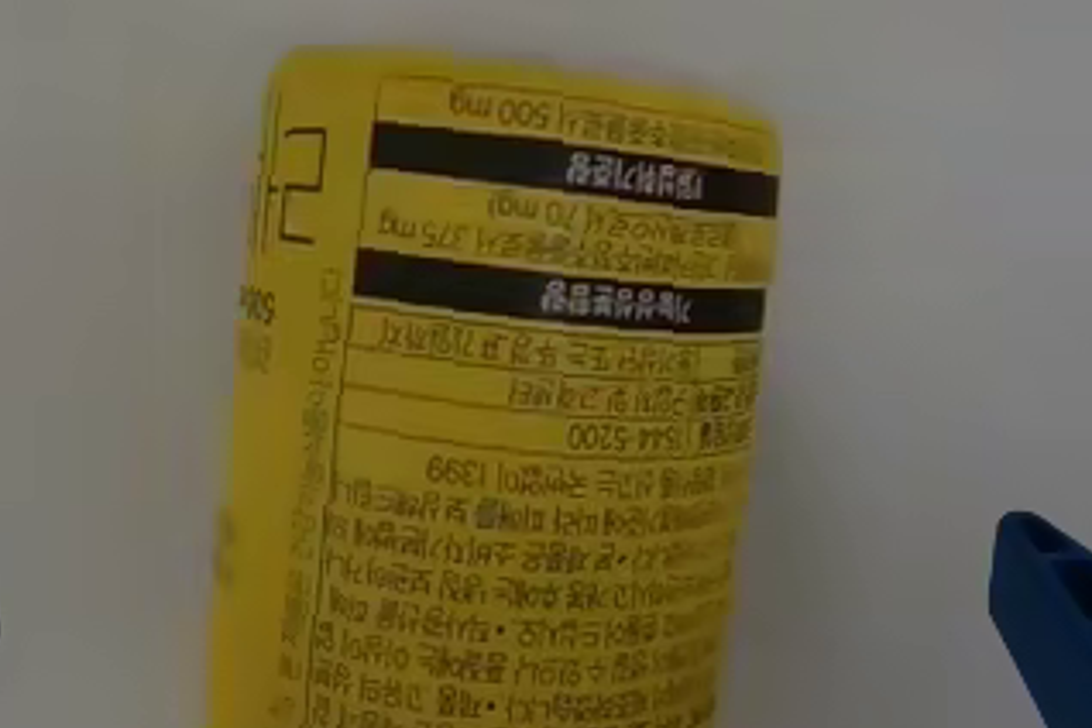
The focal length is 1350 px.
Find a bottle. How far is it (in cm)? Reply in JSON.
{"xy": [496, 691], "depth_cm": 13.7}
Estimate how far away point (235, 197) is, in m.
0.197
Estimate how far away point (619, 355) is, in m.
0.139
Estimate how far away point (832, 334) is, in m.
0.191
